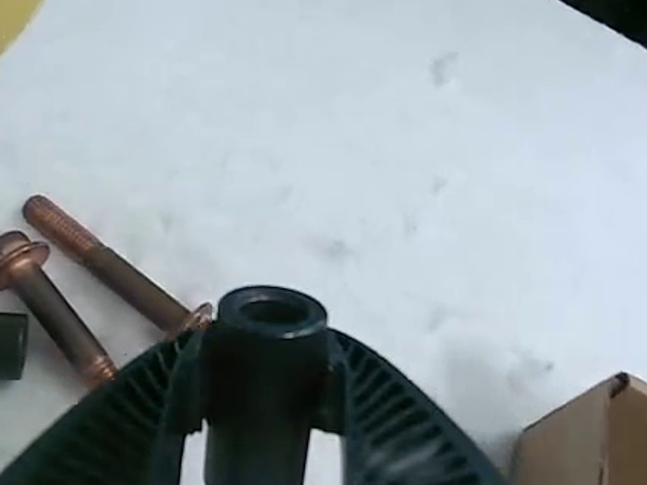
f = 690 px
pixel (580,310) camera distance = 11.7 in
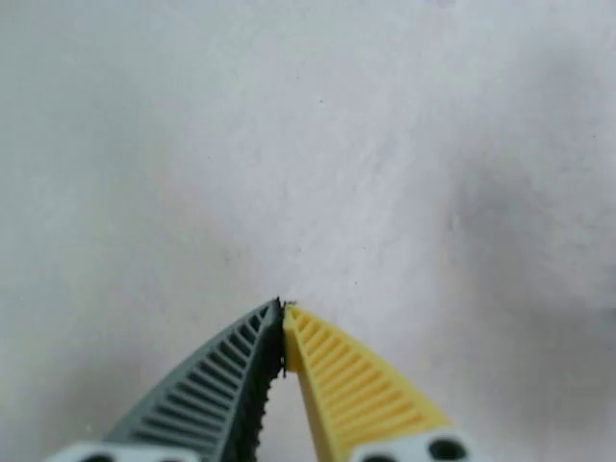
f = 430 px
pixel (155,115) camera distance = 9.0 in
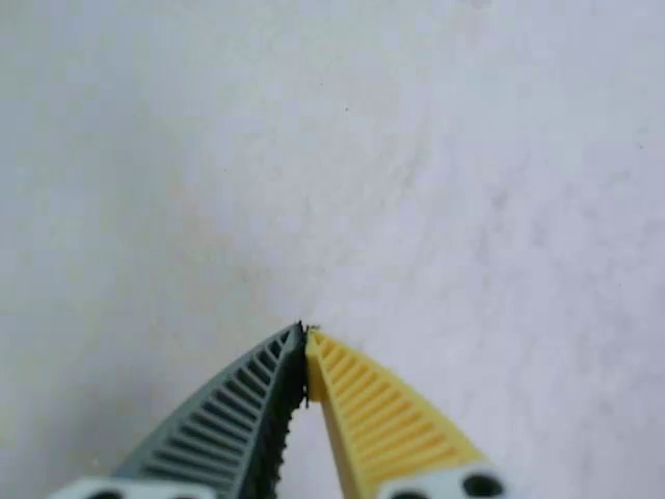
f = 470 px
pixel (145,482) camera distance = 2.9 in
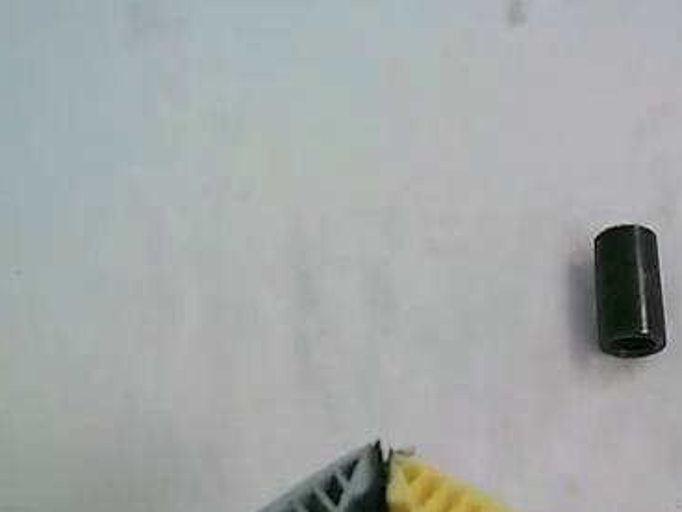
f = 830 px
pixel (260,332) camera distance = 9.4 in
